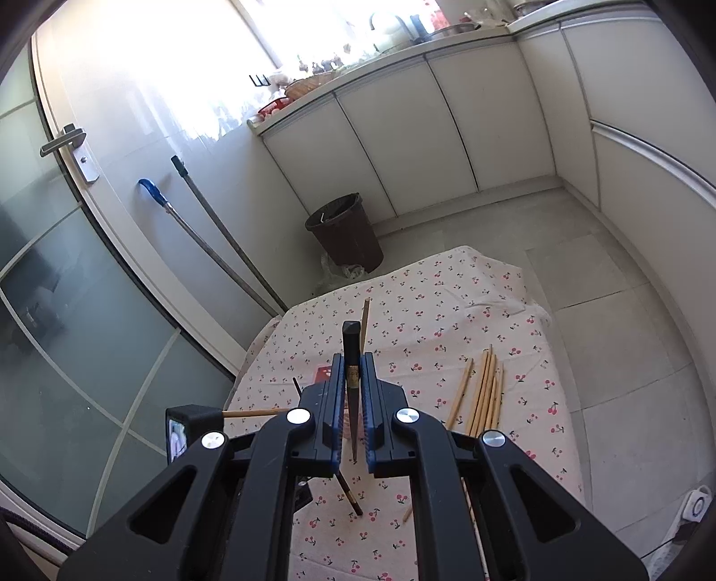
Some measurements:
> I'd like to know the width of the dark bin at <341, 226>.
(A) 21.4 centimeters
(B) 31.7 centimeters
A
> Which has more distance from the camera: the dark bin at <341, 226> or the cherry-print cloth at <443, 307>?
(A) the cherry-print cloth
(B) the dark bin
B
> How far is the dark bin at <341, 226> from the cherry-print cloth at <443, 307>?
(A) 65.8 centimeters
(B) 143.9 centimeters
A
